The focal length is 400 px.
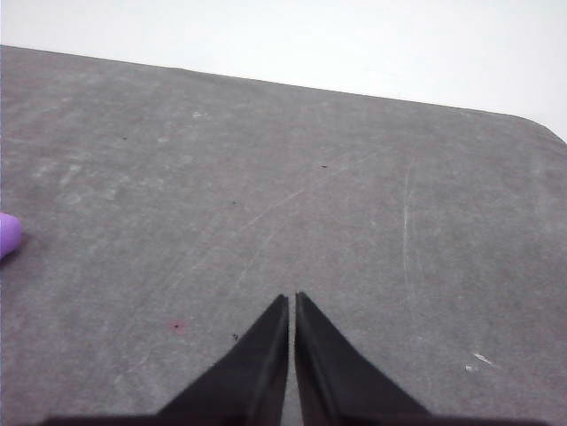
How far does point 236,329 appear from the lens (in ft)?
0.828

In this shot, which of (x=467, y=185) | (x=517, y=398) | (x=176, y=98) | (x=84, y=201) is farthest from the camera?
(x=176, y=98)

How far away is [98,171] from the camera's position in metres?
0.387

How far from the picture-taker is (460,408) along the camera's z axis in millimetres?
226

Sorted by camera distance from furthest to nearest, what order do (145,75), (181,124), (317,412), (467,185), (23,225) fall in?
(145,75) → (181,124) → (467,185) → (23,225) → (317,412)

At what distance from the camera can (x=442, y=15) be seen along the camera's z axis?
62.3cm

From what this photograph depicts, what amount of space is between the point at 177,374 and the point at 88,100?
436mm

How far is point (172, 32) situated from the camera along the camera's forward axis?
66.1 centimetres

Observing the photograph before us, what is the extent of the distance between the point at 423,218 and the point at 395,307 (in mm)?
132

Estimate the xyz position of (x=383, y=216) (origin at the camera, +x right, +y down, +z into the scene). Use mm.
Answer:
(88, 4, 383)

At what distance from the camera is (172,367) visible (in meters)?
0.226

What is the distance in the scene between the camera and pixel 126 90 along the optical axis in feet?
1.892

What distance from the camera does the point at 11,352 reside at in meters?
0.221

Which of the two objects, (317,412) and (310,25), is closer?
(317,412)

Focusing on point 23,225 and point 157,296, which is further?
point 23,225

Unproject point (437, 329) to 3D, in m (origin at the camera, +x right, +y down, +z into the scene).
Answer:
(0.099, 0.080, 0.272)

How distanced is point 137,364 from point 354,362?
18.1 centimetres

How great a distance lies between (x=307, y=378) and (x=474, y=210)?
37.4 cm

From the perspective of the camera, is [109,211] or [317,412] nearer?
[317,412]

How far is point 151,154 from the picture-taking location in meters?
0.428

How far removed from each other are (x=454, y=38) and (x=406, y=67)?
83 mm

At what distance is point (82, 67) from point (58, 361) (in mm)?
556

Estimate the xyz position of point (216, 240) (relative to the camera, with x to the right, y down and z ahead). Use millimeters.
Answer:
(-60, 23, 323)
